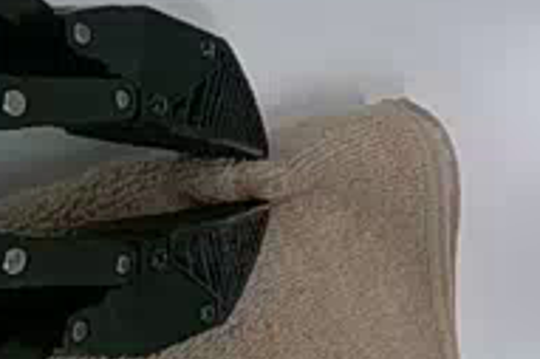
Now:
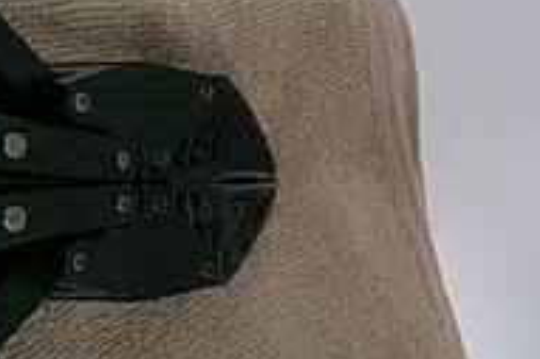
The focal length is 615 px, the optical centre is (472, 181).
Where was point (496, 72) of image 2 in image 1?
out of view
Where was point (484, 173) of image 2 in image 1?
out of view
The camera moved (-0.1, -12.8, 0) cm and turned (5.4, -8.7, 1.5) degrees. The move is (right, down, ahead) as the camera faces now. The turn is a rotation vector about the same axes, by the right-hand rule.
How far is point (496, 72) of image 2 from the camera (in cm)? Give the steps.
Match in image 1: out of view, so can't triangulate
Estimated depth ~ 29.1 cm
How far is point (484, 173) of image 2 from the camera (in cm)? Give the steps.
Match in image 1: out of view, so can't triangulate
Estimated depth ~ 28.3 cm
